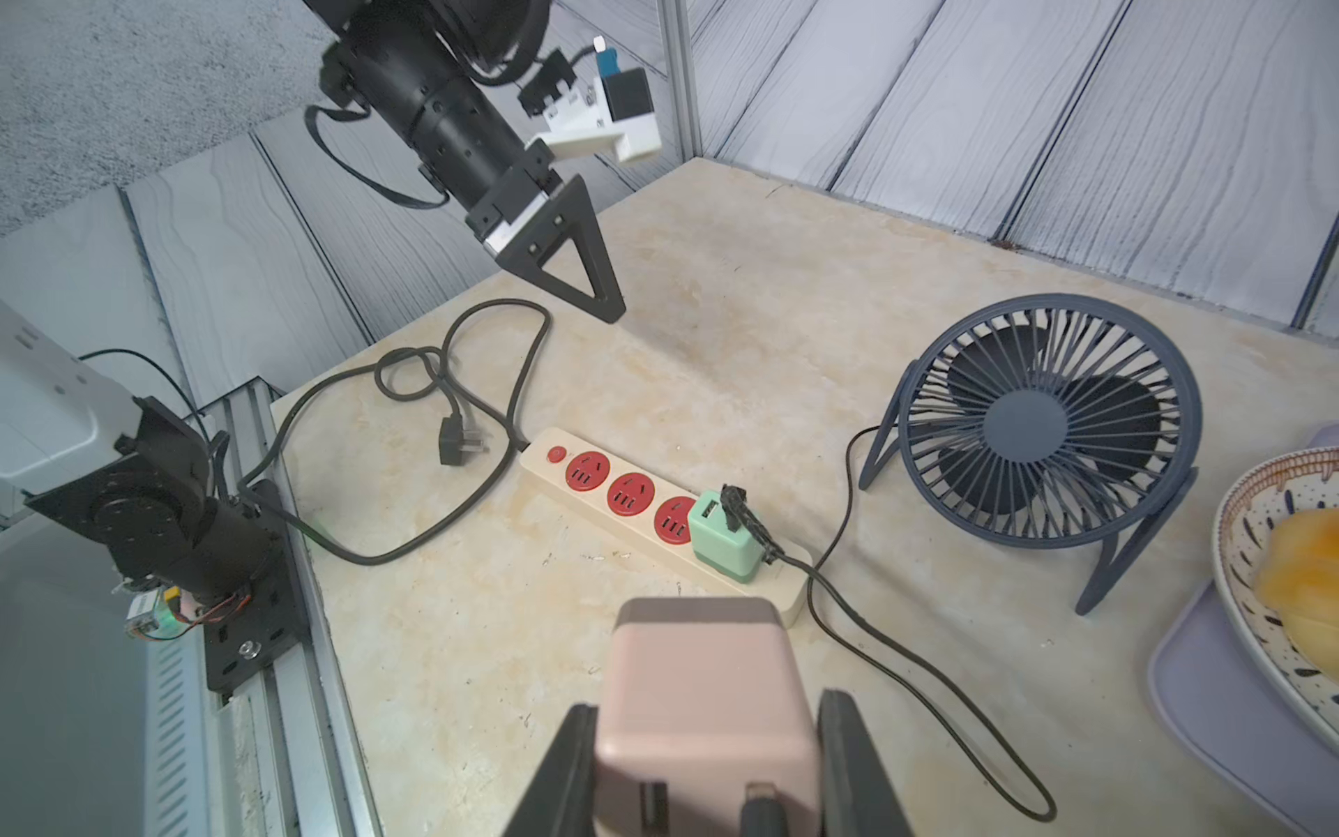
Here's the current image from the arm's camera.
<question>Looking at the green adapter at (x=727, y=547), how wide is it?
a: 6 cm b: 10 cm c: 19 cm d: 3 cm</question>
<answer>a</answer>
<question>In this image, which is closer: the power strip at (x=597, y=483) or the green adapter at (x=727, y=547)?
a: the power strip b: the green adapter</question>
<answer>b</answer>
